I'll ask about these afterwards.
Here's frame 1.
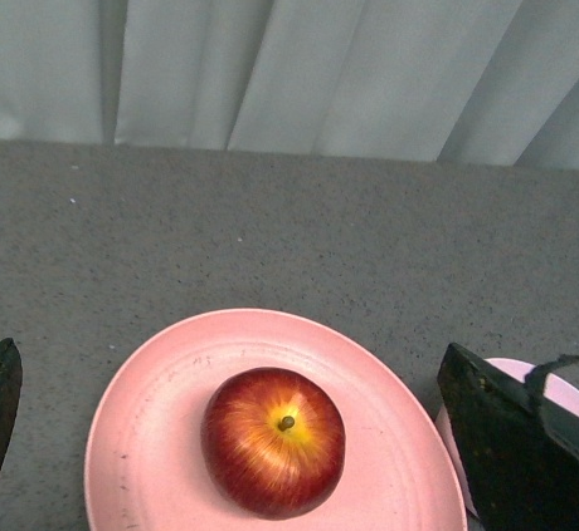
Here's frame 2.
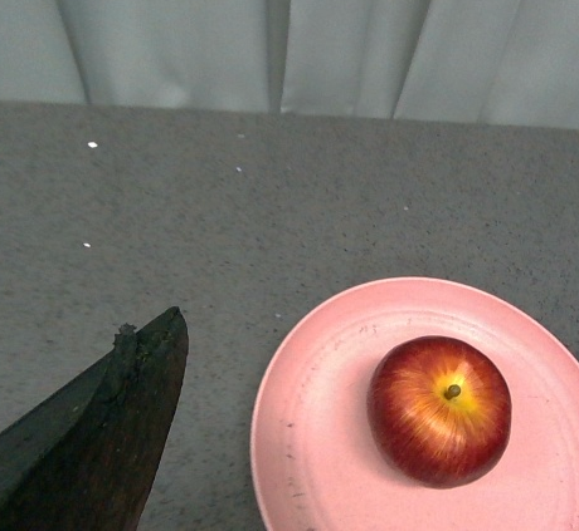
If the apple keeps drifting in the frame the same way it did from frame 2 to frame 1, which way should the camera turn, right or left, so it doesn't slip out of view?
left
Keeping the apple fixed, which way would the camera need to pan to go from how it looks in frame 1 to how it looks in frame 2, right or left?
left
